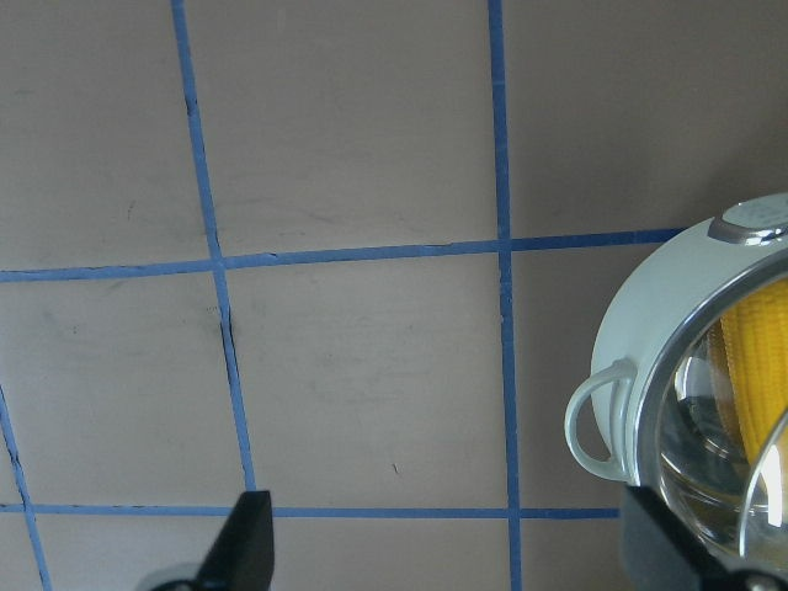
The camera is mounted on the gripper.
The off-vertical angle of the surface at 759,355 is 61°.
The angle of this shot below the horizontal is 74°.
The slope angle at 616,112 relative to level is 0°.
